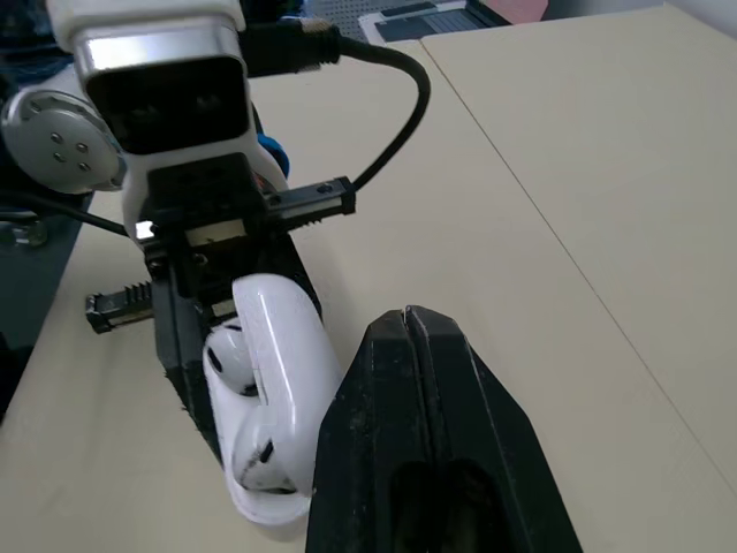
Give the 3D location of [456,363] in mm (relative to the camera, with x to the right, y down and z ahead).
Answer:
(13, 13, 70)

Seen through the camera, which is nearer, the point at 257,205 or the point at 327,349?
the point at 327,349

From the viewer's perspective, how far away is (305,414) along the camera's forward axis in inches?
2.98

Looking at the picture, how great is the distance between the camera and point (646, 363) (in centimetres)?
27.1

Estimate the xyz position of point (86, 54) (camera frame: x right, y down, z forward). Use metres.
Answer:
(-0.062, -0.049, 0.096)

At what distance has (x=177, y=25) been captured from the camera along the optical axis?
103mm

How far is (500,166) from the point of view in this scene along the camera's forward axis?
1.318ft

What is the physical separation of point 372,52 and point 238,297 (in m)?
0.092

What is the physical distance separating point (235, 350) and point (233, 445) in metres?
0.019

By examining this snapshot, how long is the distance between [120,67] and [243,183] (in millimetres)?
50

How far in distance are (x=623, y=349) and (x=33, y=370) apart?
369mm

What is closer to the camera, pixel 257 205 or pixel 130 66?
pixel 130 66

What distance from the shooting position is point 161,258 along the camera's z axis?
0.140 metres

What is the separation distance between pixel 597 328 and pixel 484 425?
0.859 feet

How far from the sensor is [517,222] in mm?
356

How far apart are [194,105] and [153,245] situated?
0.157ft

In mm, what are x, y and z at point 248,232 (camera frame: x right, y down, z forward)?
(-40, -15, 147)

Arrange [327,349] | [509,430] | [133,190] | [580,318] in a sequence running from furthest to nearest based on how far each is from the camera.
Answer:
1. [580,318]
2. [133,190]
3. [327,349]
4. [509,430]

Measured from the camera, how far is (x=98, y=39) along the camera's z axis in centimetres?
9.7

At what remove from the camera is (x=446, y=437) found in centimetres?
6.0

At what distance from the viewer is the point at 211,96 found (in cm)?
11.3

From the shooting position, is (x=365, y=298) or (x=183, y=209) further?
(x=365, y=298)

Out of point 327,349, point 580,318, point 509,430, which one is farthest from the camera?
point 580,318
